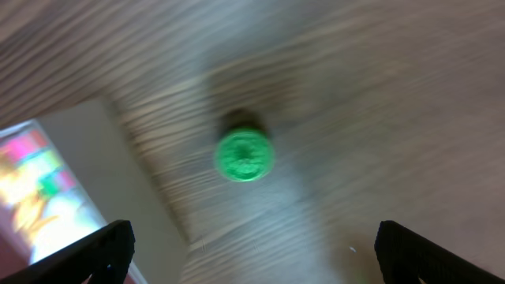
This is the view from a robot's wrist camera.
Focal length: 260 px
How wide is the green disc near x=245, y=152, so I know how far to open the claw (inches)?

2.1 inches

